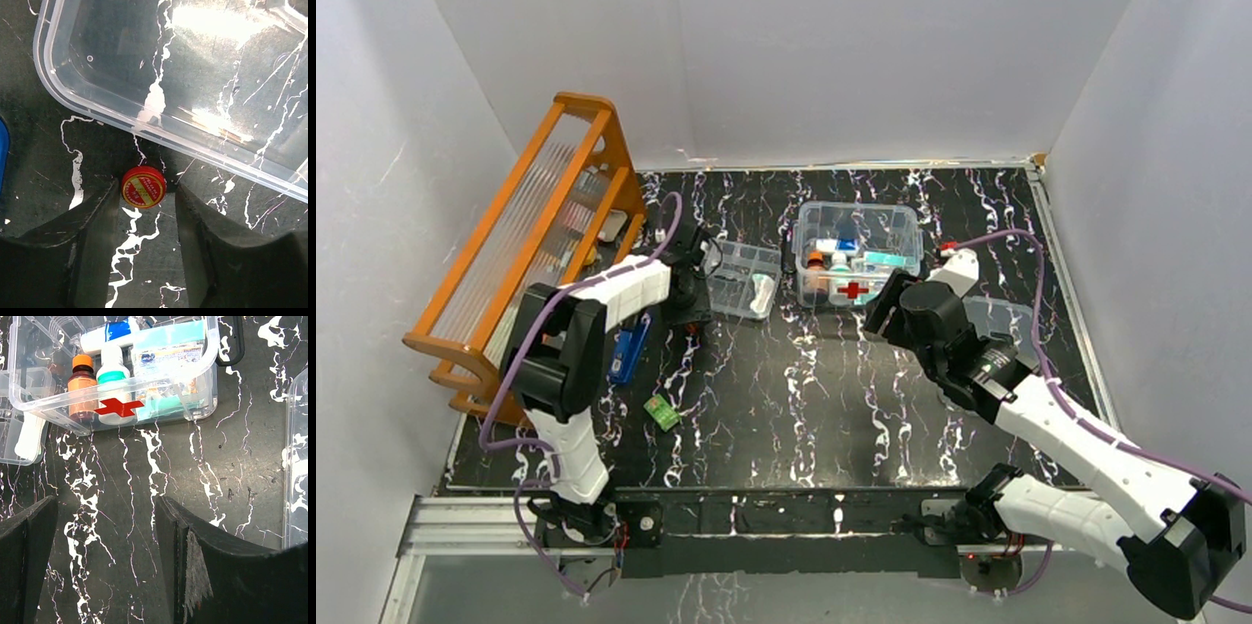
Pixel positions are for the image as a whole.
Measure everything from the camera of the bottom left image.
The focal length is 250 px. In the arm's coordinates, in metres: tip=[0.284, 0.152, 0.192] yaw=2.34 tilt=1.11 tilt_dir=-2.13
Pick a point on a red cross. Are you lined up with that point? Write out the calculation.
Red cross: pixel (119, 407)
Spot straight below the gripper: (172, 508)
Offset right in the picture ≈ -0.041 m
Offset up in the picture ≈ 0.111 m
Picture right, in the arm's axes = (cos(yaw), sin(yaw)) = (cos(2.34), sin(2.34)) = (-0.696, 0.718)
Picture up, in the arm's axes = (-sin(yaw), cos(yaw)) = (-0.718, -0.696)
Move = offset right × picture right + offset up × picture up = -0.041 × (-0.696, 0.718) + 0.111 × (-0.718, -0.696) = (-0.051, -0.107) m
Goal = tip + move = (0.284, 0.152) + (-0.051, -0.107) = (0.233, 0.045) m
Distance to move = √((-0.051)² + (-0.107)²) = 0.119 m
Lined up (within 0.02 m)? 0.119 ≥ 0.02, so no
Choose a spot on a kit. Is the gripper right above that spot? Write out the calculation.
Kit: pixel (113, 367)
Spot straight below the gripper: (172, 508)
Offset right in the picture ≈ -0.059 m
Offset up in the picture ≈ 0.179 m
Picture right, in the arm's axes = (cos(yaw), sin(yaw)) = (cos(2.34), sin(2.34)) = (-0.696, 0.718)
Picture up, in the arm's axes = (-sin(yaw), cos(yaw)) = (-0.718, -0.696)
Move = offset right × picture right + offset up × picture up = -0.059 × (-0.696, 0.718) + 0.179 × (-0.718, -0.696) = (-0.087, -0.167) m
Goal = tip + move = (0.284, 0.152) + (-0.087, -0.167) = (0.197, -0.015) m
Distance to move = √((-0.087)² + (-0.167)²) = 0.188 m
Lined up (within 0.02 m)? 0.188 ≥ 0.02, so no
